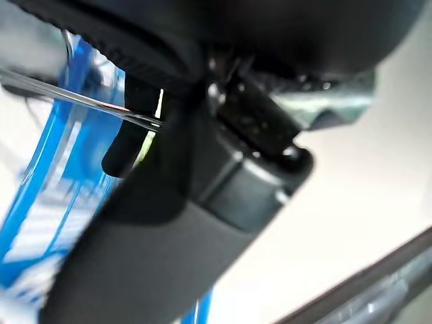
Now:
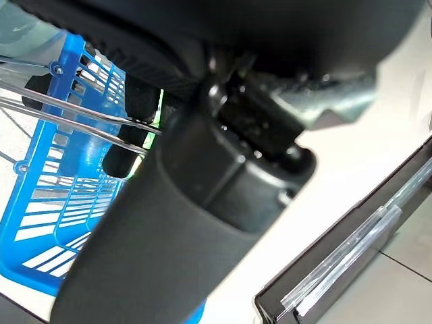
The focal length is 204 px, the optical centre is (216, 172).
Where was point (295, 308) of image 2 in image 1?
out of view
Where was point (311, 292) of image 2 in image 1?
out of view
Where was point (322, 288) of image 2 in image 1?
out of view
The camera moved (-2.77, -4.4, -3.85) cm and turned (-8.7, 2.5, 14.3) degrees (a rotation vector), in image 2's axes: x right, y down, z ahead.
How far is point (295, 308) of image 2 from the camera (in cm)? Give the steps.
In image 1: out of view, so can't triangulate
Estimated depth: about 95.0 cm
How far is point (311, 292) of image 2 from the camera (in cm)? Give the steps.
In image 1: out of view, so can't triangulate
Estimated depth: about 98.1 cm
